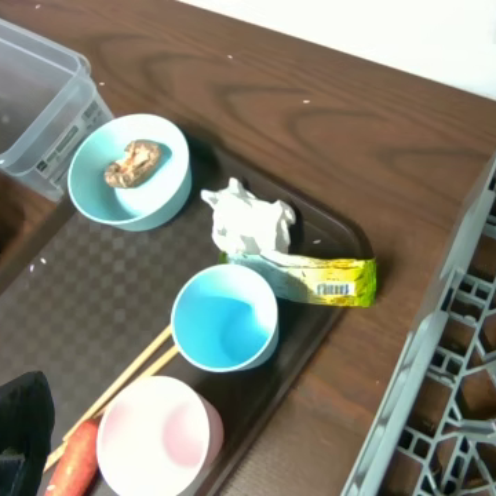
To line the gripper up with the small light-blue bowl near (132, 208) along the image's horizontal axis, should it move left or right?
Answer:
Left.
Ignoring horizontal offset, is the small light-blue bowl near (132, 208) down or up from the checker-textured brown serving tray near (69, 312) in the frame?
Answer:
Up.
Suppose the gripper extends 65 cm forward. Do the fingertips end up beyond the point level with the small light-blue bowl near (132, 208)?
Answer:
Yes.
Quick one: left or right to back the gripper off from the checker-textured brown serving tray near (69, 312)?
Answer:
Right.
